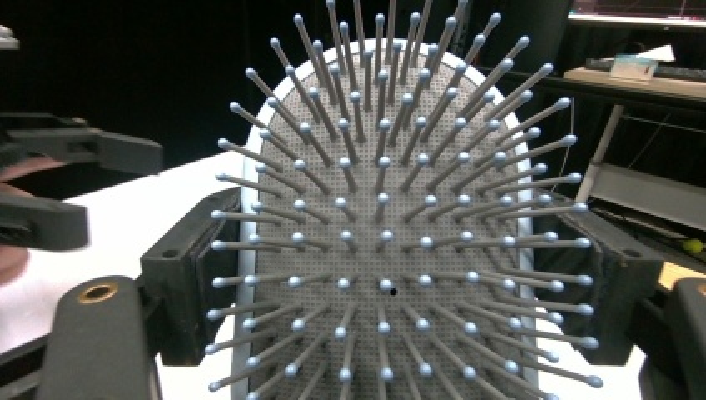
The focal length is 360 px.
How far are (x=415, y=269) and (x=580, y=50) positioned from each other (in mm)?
1994

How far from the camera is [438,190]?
82 millimetres

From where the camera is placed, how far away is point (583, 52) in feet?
5.43

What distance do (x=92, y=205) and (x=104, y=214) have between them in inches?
1.21

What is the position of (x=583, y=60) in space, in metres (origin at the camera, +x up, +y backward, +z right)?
(0.647, -1.674, 1.078)

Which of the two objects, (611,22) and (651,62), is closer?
(651,62)

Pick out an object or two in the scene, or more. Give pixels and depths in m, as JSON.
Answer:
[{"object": "hairbrush", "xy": [383, 250], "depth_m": 0.081}]

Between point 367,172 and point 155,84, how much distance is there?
1151 millimetres

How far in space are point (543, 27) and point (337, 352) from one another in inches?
64.13

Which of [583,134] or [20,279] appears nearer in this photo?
[20,279]

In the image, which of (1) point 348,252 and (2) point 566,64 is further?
(2) point 566,64

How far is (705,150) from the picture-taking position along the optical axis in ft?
4.08

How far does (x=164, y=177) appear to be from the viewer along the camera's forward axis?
48.8cm

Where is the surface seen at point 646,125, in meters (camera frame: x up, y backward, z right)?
(0.270, -1.313, 1.077)

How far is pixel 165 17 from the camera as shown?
100.6 centimetres

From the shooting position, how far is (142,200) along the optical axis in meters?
0.43

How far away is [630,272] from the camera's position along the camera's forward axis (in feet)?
0.21

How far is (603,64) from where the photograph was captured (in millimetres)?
1157
